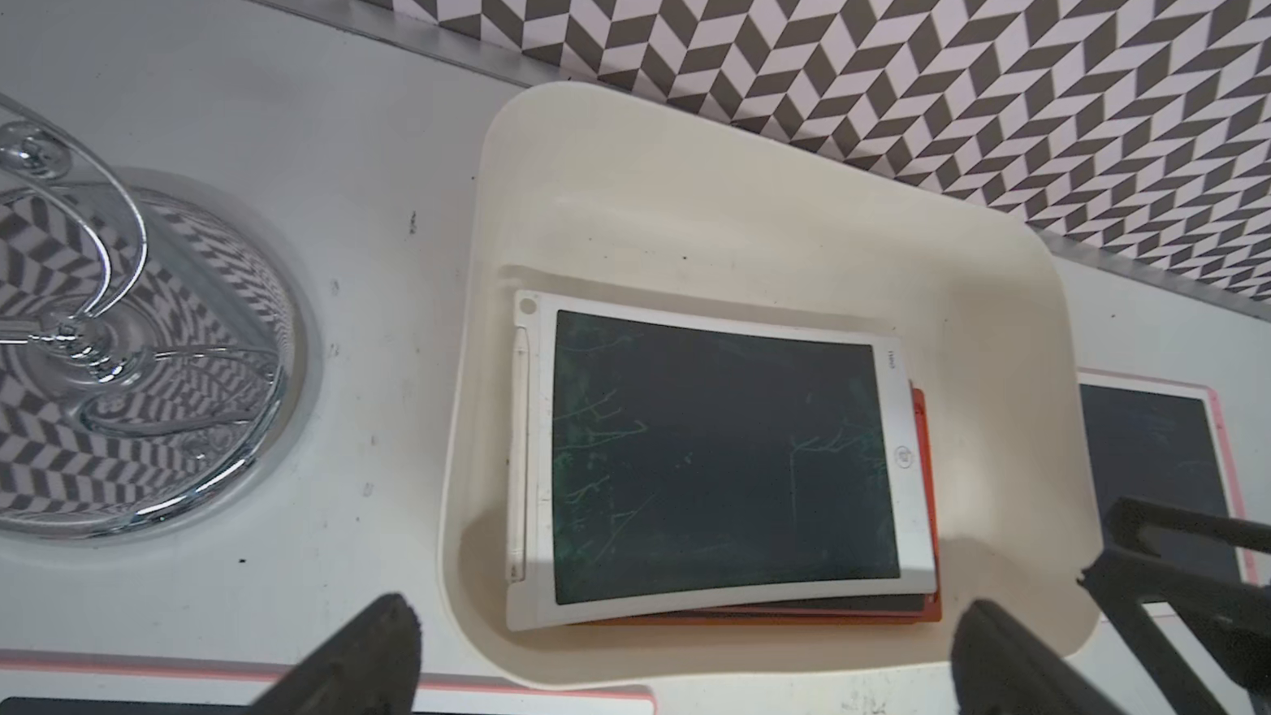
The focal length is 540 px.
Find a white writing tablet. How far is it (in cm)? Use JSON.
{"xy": [721, 457], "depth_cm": 32.5}
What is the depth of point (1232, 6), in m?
0.307
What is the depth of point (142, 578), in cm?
24.0
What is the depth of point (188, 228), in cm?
26.4
